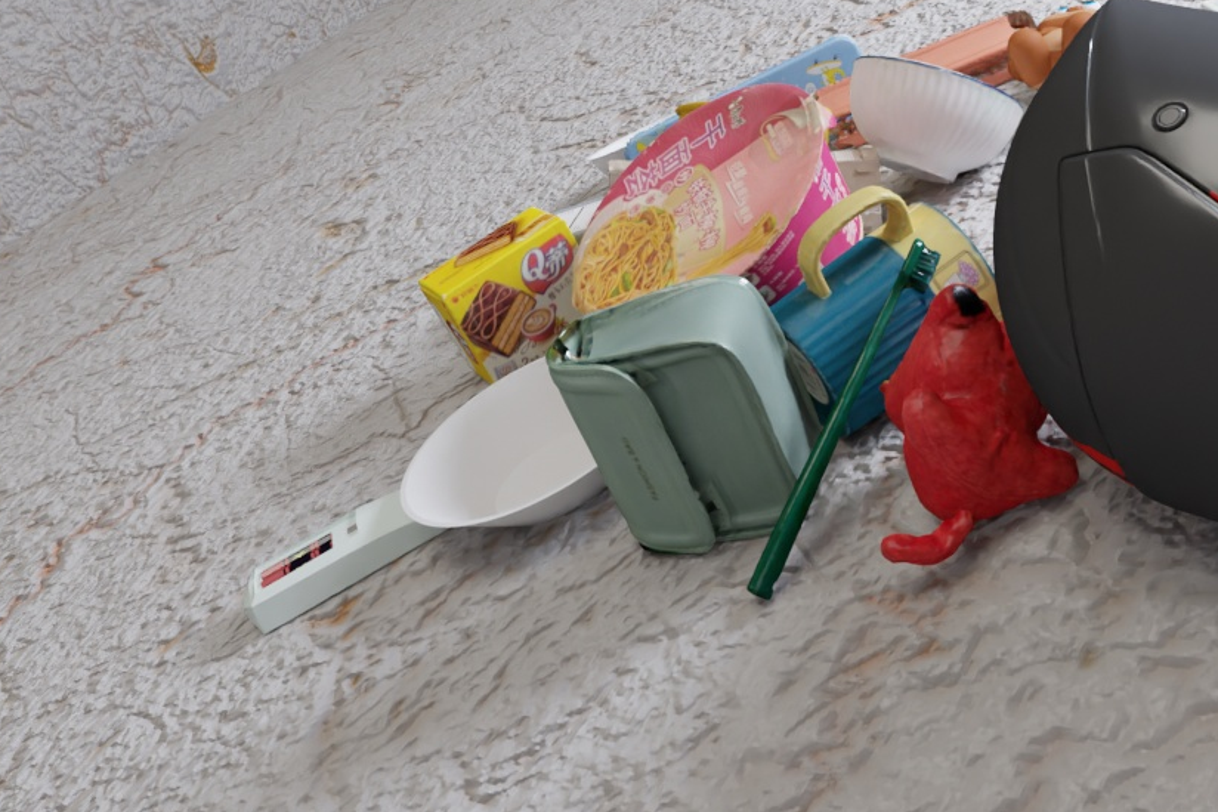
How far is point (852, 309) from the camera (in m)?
0.664
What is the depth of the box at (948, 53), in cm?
105.5
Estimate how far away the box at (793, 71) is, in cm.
111.4
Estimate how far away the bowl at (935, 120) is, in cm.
91.5
